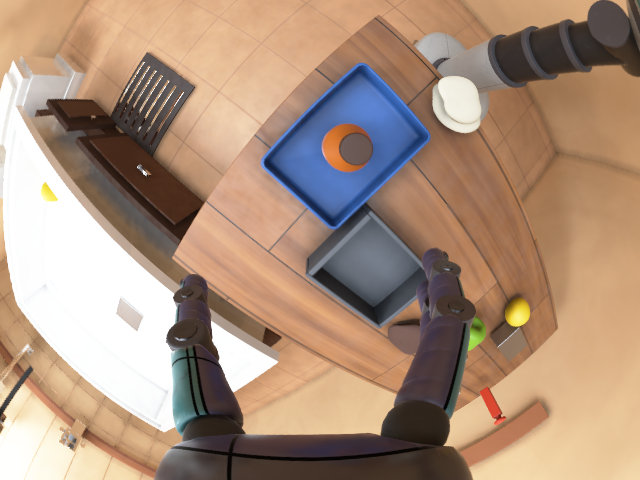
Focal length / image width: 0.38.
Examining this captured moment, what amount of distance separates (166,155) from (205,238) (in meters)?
0.987

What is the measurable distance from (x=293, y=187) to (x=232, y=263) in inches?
6.29

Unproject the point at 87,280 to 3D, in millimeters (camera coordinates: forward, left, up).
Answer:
(1090, 1601, -279)

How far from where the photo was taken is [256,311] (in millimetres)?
402

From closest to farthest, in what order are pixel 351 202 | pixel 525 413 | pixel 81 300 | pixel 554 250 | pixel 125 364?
pixel 351 202
pixel 525 413
pixel 554 250
pixel 81 300
pixel 125 364

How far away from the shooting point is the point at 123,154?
0.773 metres

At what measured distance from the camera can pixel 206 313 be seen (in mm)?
73

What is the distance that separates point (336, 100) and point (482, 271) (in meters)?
0.388

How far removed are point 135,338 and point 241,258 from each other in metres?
1.665

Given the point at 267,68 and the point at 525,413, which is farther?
the point at 267,68

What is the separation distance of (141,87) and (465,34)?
170.9 centimetres

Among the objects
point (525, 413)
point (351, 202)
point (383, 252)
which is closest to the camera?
point (351, 202)

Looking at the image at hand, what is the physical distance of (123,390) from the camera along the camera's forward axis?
122.7 cm

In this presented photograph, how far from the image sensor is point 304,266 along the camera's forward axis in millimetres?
368

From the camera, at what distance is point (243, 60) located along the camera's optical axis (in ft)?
2.774

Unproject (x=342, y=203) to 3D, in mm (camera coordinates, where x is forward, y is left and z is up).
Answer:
(326, -31, 50)

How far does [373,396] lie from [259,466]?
56.72 inches

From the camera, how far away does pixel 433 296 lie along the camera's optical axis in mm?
64

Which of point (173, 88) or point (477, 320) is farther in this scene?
point (173, 88)

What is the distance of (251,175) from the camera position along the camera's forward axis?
1.023 ft

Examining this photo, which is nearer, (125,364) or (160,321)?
(160,321)

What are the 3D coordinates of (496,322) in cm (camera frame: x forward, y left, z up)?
(44.2, -42.0, -19.6)

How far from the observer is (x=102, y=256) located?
40.15 inches
